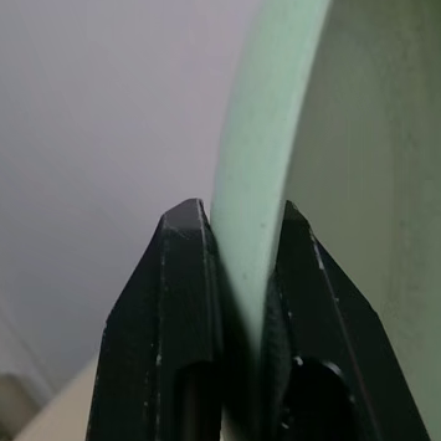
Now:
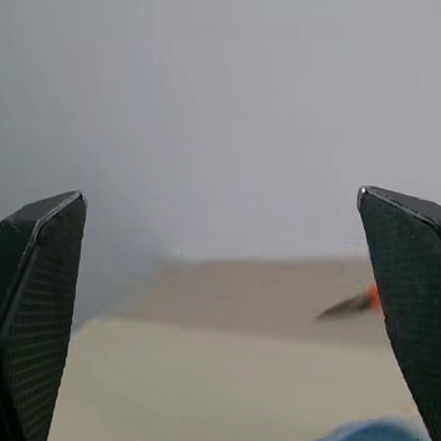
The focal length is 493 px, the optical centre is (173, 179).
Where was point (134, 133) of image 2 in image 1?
[142, 135]
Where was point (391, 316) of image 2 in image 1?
on the gripper
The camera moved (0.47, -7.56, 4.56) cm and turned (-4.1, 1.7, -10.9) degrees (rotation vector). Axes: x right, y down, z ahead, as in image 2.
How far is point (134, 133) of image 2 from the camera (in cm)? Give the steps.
Match in image 1: (142, 135)
Lens distortion: small
With the camera's turn undone = (142, 135) rotated by (4.1, -1.7, 10.9) degrees = (139, 93)
Shift in y = 93 - 133 = -40 px
Pixels from centre = 93 - 179 = -86 px
Depth = (focal length * move down - pixels from centre * move ahead) / shift = (493 * (-7.56) - (-86) * 4.56) / (-40) = (-3727.08 - (-392.16)) / (-40) = -3334.92 / (-40) = 83.4 cm
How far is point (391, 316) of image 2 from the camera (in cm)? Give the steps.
Match in image 1: it moves with the camera, so can't triangulate
Depth by eye: about 8.8 cm
